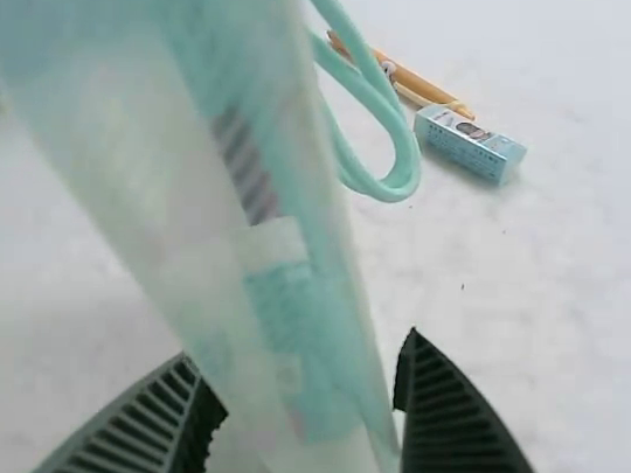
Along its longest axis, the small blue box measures 5.3cm.
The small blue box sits 23.3cm from the camera.
